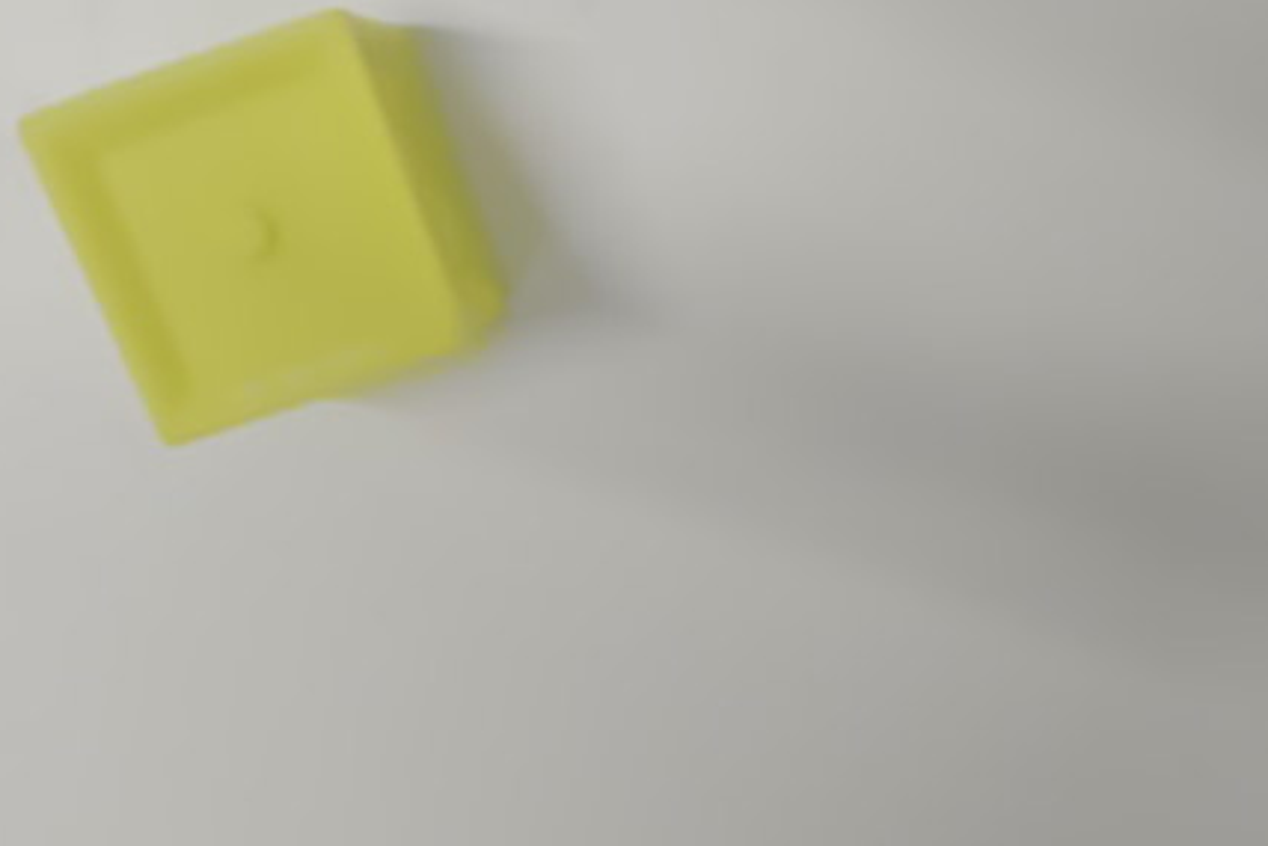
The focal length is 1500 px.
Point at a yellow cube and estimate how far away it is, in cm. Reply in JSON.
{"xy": [265, 209], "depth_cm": 24.0}
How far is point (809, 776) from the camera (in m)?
0.32
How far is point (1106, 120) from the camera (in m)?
0.28
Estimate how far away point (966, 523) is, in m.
0.30
